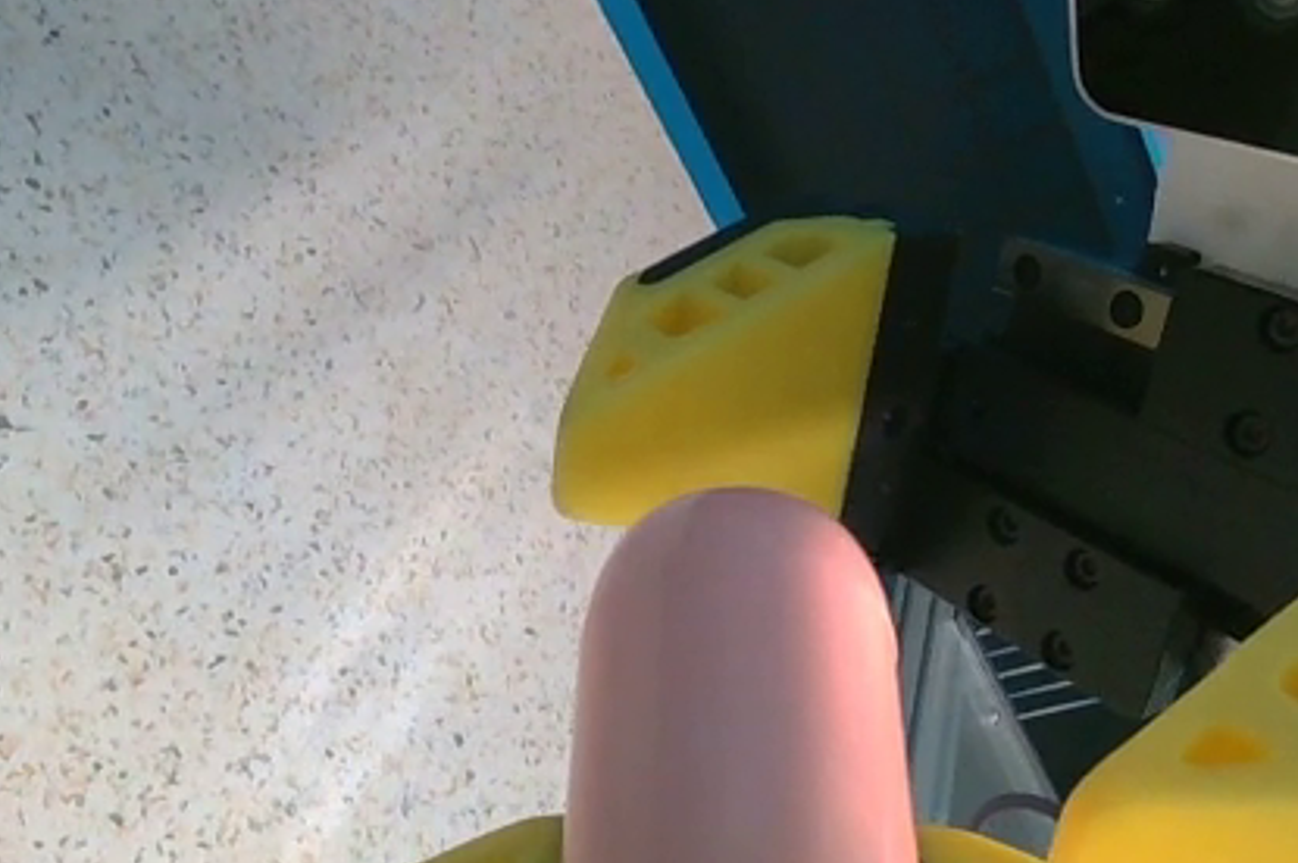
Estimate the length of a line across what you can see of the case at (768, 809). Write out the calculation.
True span ≈ 1.9 cm
Opposite edges: (567, 809), (911, 809)
Span in the image = 911 - 567 = 344 px
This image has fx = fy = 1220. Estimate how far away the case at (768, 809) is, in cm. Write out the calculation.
Depth = focal length × true span / span in the image = 1220 × 1.9 / 344 = 6.7 cm
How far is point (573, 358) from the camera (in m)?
0.452
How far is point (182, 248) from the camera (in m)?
0.302
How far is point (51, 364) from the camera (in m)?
0.260
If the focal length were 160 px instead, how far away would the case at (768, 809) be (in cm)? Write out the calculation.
Depth = focal length × true span / span in the image = 160 × 1.9 / 344 = 0.9 cm
